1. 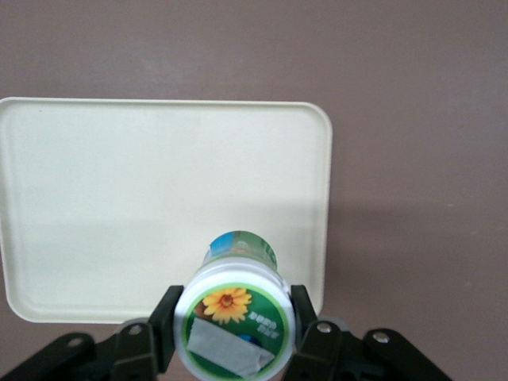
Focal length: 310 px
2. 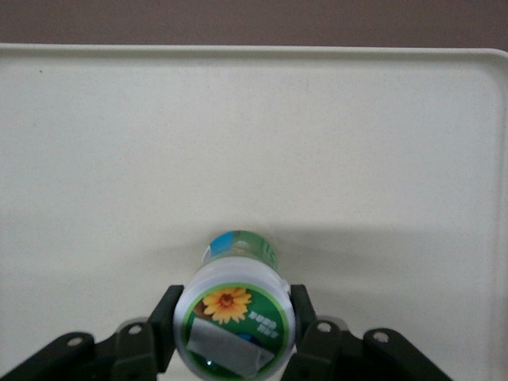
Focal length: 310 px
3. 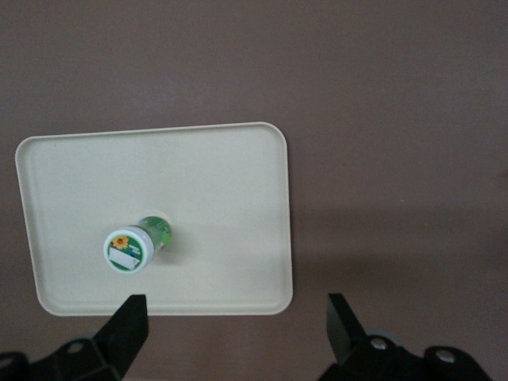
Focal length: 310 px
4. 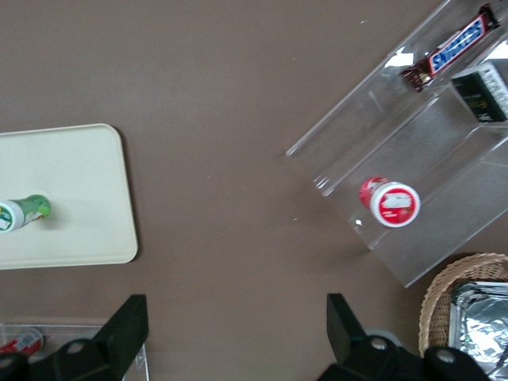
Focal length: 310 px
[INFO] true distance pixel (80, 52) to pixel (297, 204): 47.2cm
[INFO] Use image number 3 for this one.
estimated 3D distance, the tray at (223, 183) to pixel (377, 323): 29.6cm
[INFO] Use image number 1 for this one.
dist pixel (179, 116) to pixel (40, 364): 29.0cm
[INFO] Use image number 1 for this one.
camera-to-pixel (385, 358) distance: 8.8cm
